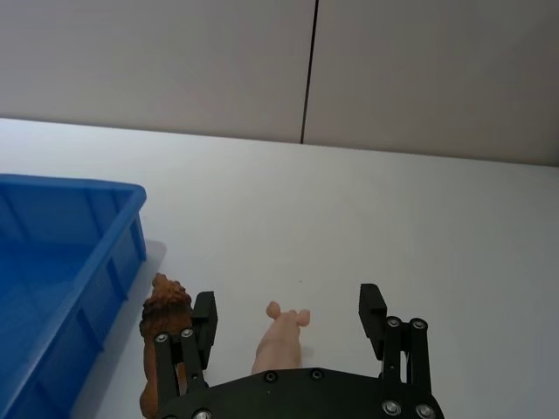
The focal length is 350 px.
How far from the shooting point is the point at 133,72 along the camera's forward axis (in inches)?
19.55

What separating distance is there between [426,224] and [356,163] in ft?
0.465

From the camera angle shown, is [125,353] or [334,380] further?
[125,353]

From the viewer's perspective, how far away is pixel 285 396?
10.4 centimetres

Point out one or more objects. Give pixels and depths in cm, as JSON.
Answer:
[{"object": "table", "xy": [420, 226], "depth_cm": 40.2}, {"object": "box", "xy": [62, 186], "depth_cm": 29.2}]

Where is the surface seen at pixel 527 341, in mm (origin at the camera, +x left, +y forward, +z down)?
(-209, 287, 111)

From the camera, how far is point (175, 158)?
1.572 ft

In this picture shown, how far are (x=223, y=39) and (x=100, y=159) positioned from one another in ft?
0.766

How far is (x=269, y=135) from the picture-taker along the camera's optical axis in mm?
543

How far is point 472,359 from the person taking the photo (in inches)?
10.63

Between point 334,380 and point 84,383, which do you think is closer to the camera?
point 334,380

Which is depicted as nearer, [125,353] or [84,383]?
[84,383]

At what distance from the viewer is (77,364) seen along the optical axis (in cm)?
22.0

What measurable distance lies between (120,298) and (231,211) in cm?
15.9

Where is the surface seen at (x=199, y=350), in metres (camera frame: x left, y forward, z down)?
(0.033, 0.144, 0.059)

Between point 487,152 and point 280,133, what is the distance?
0.321 meters

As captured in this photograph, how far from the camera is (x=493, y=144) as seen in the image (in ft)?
1.696

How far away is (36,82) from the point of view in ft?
1.675
